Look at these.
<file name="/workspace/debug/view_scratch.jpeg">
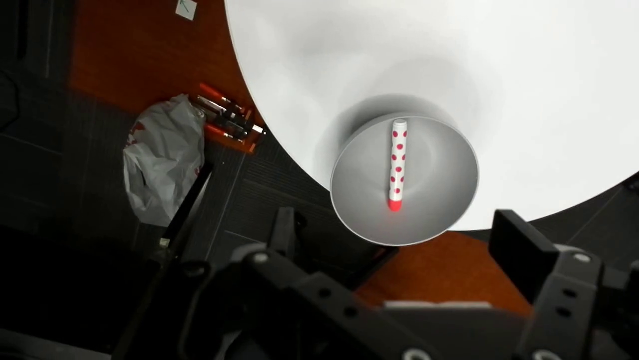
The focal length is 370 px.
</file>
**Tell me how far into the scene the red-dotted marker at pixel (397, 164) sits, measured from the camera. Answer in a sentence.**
It's roughly 17.9 inches from the lens.

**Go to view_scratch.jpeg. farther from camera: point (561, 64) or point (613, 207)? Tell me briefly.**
point (613, 207)

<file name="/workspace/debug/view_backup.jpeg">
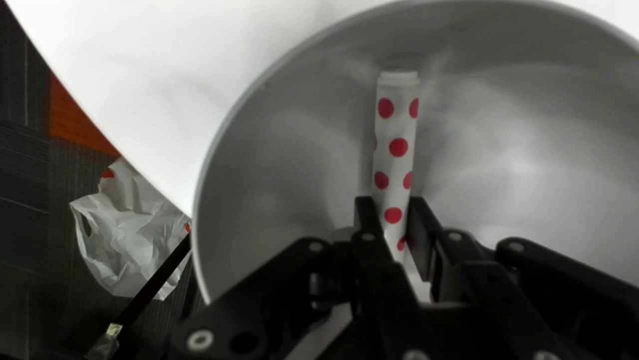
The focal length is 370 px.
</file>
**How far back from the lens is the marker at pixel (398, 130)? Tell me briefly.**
Estimated at 5.7 inches.

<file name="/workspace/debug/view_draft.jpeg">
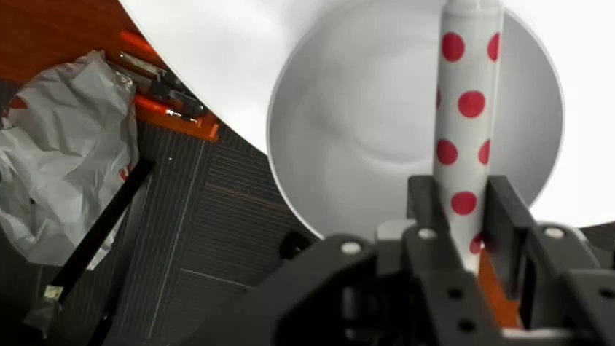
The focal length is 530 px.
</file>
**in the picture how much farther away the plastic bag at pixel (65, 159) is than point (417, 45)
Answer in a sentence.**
I'd say 23.9 inches.

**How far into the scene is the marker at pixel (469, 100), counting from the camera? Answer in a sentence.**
It's roughly 5.8 inches from the lens.

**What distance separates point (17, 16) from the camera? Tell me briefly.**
Close to 42.9 inches.

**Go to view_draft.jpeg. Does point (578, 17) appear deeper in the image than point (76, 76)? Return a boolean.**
False

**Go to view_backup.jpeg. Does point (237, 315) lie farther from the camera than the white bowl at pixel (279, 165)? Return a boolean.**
False

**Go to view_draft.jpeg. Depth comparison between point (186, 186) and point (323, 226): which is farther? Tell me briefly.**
Farther: point (186, 186)

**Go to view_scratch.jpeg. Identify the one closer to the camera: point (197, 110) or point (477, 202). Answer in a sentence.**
Point (477, 202) is nearer the lens.

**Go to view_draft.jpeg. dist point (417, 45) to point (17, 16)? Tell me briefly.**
Just about 39.7 inches.

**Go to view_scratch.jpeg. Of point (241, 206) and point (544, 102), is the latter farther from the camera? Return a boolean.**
False

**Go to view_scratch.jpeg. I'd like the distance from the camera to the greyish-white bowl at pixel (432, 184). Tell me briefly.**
Roughly 19.2 inches from the viewpoint.

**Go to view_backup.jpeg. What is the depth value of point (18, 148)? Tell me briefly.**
Looks like 40.8 inches.

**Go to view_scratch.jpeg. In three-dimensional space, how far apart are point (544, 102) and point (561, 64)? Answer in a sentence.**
It comes to 1.8 inches.

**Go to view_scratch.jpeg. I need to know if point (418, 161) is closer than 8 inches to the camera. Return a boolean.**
False

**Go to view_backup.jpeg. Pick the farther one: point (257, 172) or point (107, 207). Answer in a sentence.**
The more distant is point (107, 207).

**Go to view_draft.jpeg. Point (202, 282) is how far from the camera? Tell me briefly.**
54.5 inches.

